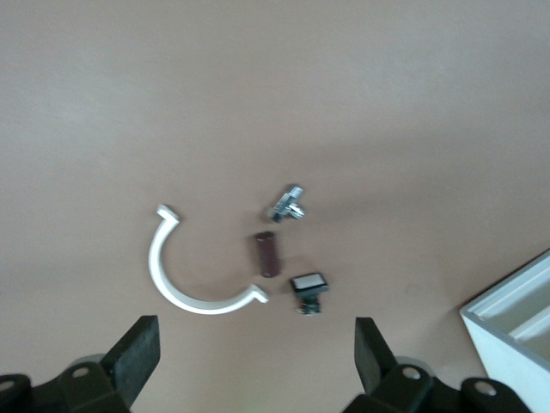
In a straight line, how far is the white strip at (x=253, y=292) from the fingertips? (Unit: cm) Leave out the unit.
Answer: 32.4
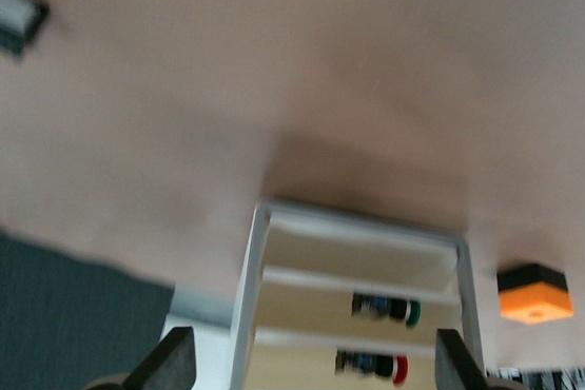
In a straight line, how far is the white strip at (x=275, y=275) from the fingertips? (Unit: cm) Leave out the unit.
Answer: 29.6
